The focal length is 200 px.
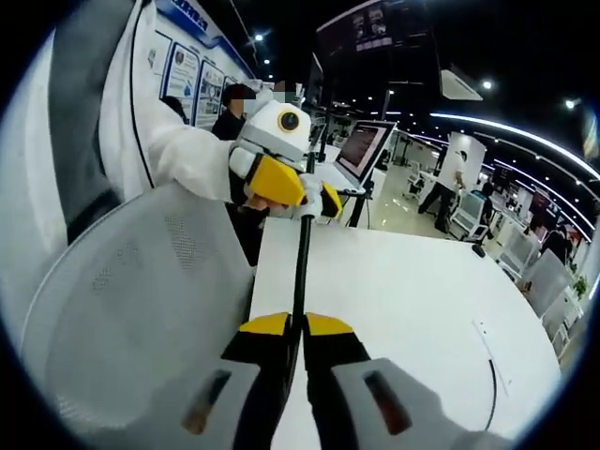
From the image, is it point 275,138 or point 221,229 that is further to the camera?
point 221,229

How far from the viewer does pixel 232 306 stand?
320 mm

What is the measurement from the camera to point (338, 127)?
463.6 cm

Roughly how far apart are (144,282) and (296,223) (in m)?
0.521

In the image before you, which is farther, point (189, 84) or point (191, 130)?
point (189, 84)

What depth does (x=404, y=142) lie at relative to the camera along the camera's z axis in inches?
190.87

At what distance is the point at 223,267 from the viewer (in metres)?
0.325

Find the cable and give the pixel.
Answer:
(302, 266)

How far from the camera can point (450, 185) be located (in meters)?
2.606

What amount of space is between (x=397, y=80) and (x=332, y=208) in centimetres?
57.8

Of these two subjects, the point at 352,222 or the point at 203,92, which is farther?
the point at 203,92

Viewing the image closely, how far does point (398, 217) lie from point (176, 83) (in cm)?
366.4

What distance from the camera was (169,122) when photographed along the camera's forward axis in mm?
246

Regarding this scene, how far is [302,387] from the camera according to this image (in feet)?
0.712

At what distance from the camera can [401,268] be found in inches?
20.54

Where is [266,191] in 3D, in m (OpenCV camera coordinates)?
(-0.023, -0.024, 0.133)

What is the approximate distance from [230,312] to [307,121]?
32.3 centimetres

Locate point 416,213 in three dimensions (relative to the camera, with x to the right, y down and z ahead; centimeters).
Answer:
(230.2, -25.5, 341.4)
